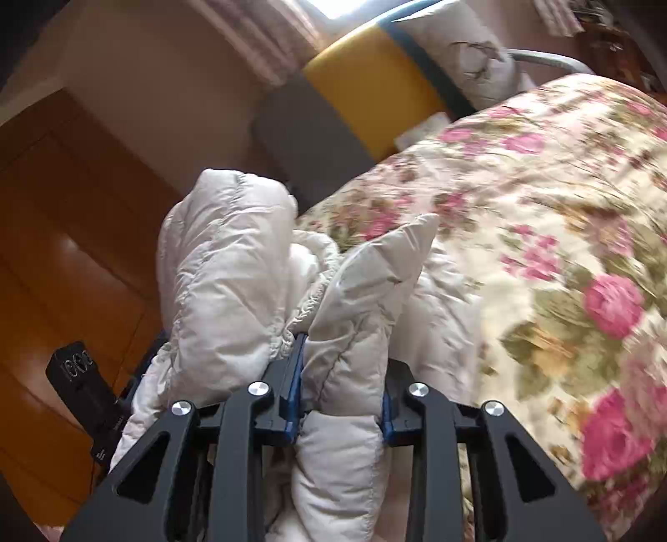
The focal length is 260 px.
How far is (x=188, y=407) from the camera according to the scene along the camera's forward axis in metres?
0.06

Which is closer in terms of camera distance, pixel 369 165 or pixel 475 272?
pixel 475 272

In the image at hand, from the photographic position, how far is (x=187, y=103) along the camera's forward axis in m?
1.04

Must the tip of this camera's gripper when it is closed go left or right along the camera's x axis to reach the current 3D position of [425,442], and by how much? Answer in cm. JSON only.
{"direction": "right", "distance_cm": 2.3}

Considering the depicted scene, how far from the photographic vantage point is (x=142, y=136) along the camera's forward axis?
1152mm

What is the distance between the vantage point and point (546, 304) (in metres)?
0.14

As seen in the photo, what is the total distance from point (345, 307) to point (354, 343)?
0.01 metres

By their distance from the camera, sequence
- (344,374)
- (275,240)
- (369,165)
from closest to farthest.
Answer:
1. (344,374)
2. (275,240)
3. (369,165)

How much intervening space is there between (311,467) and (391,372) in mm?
46

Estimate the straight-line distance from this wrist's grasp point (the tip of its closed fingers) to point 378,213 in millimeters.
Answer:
283

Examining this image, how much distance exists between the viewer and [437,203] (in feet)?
0.97

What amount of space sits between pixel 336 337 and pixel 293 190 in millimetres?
1153

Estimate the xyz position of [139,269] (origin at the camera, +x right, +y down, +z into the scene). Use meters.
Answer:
(-1.056, -0.055, 1.111)

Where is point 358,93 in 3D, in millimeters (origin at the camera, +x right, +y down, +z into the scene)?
(99, -732, 811)

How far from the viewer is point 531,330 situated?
0.459ft

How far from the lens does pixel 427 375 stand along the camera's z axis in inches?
4.18

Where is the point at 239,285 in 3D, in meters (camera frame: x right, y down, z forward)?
(-0.039, 0.002, 0.101)

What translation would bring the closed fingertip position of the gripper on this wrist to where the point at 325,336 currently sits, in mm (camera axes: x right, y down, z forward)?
(-4, -16, -38)

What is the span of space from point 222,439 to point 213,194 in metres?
0.12

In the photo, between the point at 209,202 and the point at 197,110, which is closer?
the point at 209,202

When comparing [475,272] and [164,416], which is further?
[475,272]

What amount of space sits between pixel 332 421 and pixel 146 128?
1902 millimetres

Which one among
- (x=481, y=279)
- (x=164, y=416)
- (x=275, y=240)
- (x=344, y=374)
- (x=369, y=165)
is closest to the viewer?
(x=164, y=416)

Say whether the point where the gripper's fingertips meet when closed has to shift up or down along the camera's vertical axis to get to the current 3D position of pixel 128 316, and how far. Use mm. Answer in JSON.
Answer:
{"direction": "down", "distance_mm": 150}

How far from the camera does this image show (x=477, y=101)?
636 mm

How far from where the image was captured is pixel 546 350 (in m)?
0.12

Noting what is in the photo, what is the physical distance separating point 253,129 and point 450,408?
126.8 centimetres
